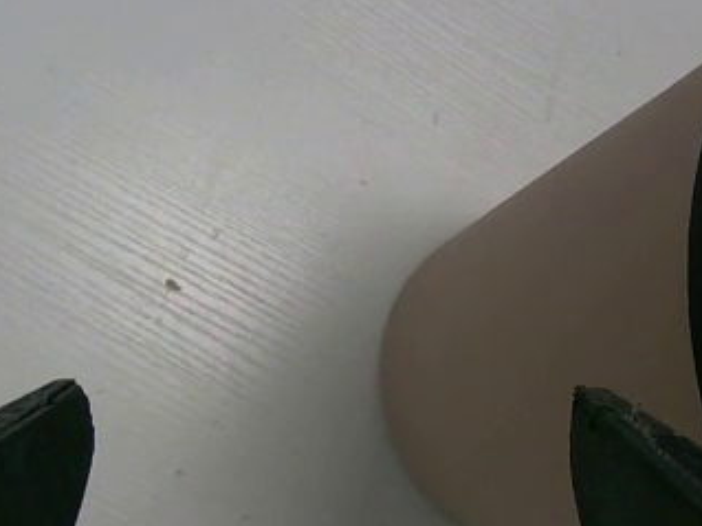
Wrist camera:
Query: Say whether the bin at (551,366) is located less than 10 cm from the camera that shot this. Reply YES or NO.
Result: NO.
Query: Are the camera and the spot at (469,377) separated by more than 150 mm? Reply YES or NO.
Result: YES.
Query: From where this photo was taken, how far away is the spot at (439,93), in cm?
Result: Around 43.2 cm.
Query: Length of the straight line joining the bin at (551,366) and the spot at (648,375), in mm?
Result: Somewhere around 50 mm.
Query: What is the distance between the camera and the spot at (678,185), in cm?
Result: That's 19.6 cm.
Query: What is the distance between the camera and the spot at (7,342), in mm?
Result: Roughly 349 mm from the viewpoint.
